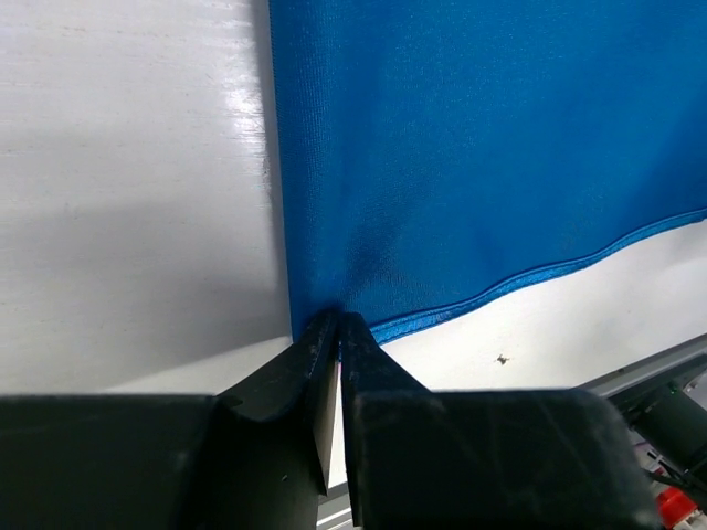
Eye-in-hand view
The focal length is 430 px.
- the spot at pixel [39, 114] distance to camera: 8 cm.
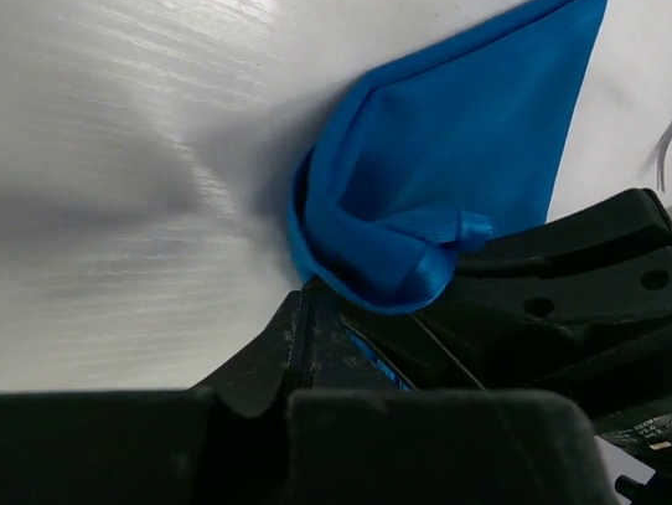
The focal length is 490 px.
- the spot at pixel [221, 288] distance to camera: 18 cm.
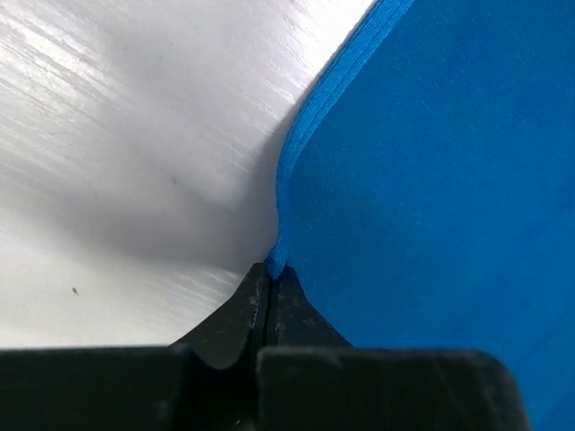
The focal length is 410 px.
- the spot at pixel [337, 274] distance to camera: 16 cm.
